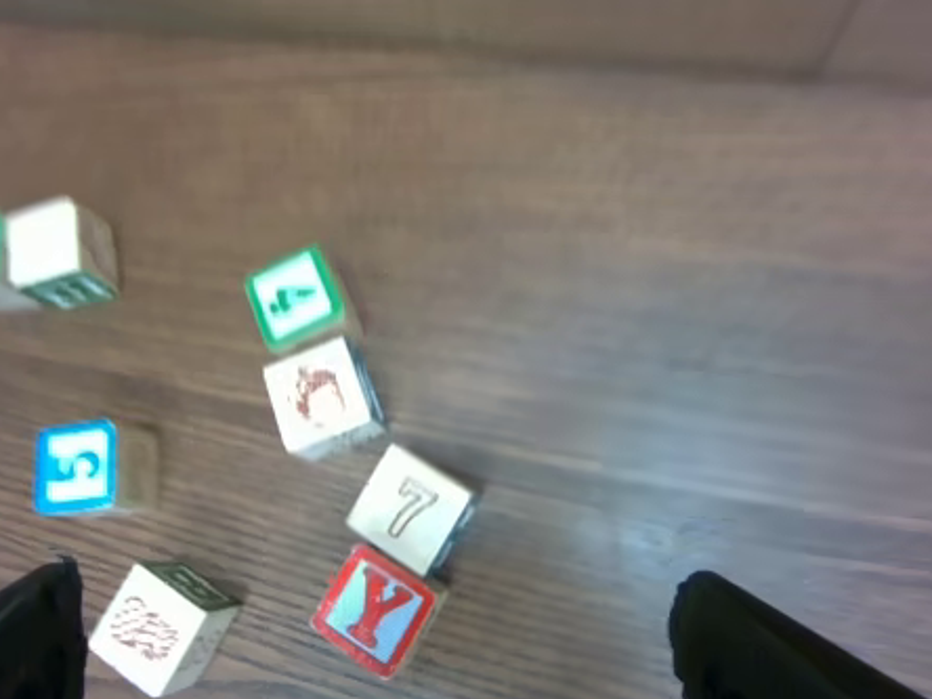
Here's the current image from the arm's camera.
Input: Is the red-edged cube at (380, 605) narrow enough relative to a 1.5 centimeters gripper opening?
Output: no
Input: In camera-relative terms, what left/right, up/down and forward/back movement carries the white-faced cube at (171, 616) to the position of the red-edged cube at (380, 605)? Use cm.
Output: right by 7, up by 1, back by 1
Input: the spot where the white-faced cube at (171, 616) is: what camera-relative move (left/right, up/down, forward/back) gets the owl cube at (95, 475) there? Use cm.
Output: right by 3, down by 4, back by 2
